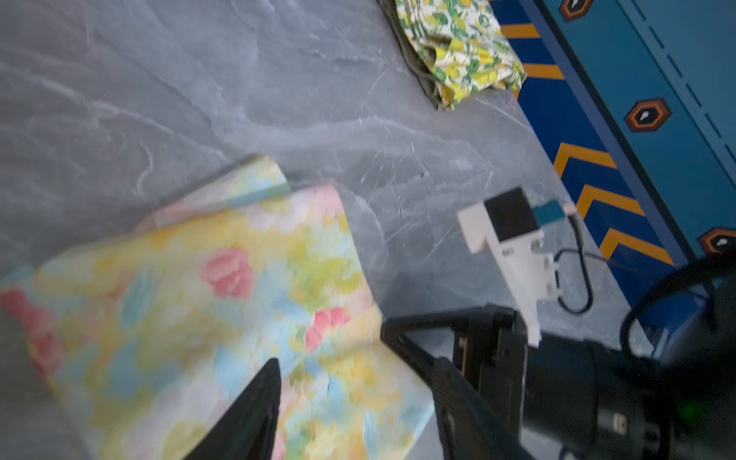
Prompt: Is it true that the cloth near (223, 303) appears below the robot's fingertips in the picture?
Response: No.

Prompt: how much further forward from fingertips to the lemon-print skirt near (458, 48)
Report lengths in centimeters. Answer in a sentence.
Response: The gripper's remaining advance to be level with the lemon-print skirt near (458, 48) is 30.1 cm.

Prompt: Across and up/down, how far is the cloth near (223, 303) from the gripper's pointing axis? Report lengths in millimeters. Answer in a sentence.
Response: Move the gripper 90 mm to the left and 31 mm down.

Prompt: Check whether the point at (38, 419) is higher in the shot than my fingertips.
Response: No.

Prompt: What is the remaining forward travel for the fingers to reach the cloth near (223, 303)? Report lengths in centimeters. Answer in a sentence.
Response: The axial distance from the jaws to the cloth near (223, 303) is 6.8 cm.

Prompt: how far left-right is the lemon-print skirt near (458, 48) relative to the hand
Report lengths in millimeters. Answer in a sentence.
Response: To line the gripper up with the lemon-print skirt near (458, 48), it needs to move 117 mm to the right.

